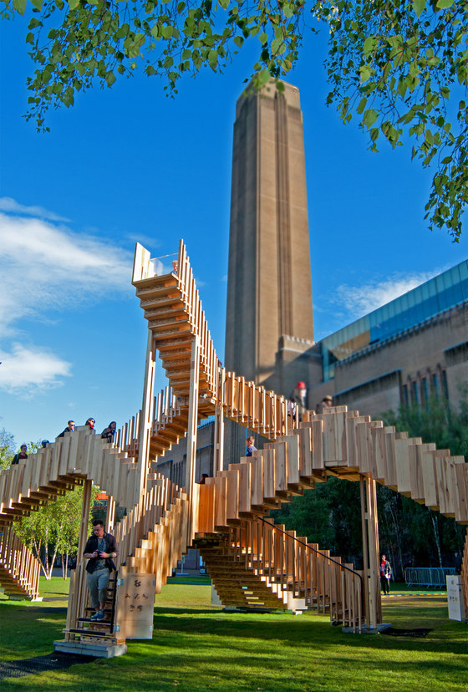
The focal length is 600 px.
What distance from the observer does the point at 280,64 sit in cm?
737

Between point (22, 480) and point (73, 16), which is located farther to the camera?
point (22, 480)

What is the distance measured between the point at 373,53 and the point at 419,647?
9.88 meters

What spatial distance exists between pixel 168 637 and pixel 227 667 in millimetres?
3244

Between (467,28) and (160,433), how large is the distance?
48.5 feet

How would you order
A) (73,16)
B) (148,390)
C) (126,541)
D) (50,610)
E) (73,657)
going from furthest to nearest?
1. (50,610)
2. (148,390)
3. (126,541)
4. (73,657)
5. (73,16)

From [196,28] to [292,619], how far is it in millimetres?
14162

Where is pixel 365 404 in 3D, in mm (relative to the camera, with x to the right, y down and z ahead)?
(12002, 5373, 54750)

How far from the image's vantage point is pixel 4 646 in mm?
10938

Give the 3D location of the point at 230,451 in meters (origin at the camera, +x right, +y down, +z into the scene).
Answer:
(-0.36, 10.22, 58.03)

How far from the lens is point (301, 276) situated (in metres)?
79.8

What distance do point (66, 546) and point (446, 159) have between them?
30.6 m

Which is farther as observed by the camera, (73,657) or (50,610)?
(50,610)

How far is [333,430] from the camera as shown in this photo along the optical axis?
488 inches

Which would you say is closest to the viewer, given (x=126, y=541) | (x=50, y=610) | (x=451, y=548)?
(x=126, y=541)

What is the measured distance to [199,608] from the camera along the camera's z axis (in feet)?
61.8

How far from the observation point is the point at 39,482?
17453mm

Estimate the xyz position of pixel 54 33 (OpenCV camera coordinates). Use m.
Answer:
(-2.40, -4.19, 8.03)

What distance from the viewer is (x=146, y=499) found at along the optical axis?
1398cm

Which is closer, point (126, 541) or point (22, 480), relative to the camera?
point (126, 541)

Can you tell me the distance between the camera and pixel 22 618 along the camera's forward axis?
15414 mm

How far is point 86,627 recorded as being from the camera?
11133 mm

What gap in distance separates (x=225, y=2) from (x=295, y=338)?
221 feet
